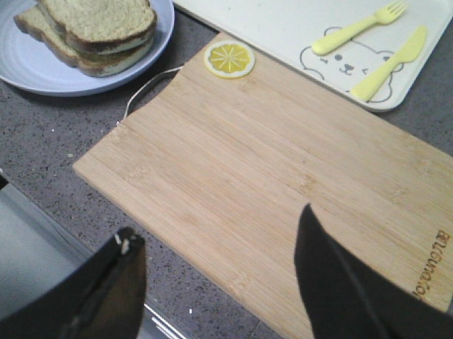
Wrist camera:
The top bread slice at pixel (100, 16): does the gripper go up or down in its camera picture to point straight at it?
up
Is the top bread slice at pixel (100, 16) on the gripper's right or left side?
left
Project the fingertip-to-cutting board at pixel (217, 166) vector onto the approach axis: how long is it, in inches?
9.0
Approach-axis distance from fingertips to the top bread slice at pixel (100, 16), please. [inches]
12.7
